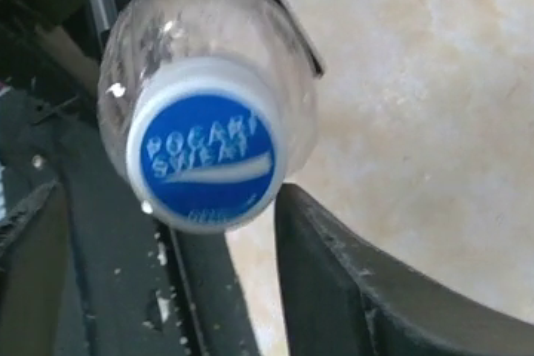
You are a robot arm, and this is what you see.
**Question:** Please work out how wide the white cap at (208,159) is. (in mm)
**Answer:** 28 mm

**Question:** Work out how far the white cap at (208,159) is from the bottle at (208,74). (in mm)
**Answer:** 15 mm

